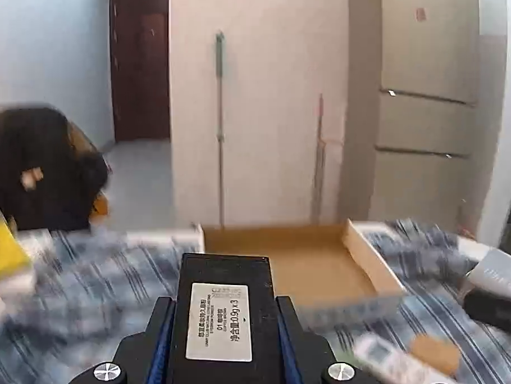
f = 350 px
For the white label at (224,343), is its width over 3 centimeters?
No.

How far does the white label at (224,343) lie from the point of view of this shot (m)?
It's roughly 0.095 meters from the lens.

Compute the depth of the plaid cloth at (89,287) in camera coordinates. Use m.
Close to 0.393 meters.

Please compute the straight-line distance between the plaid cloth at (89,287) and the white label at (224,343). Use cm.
Around 34.3 centimeters, point to point.

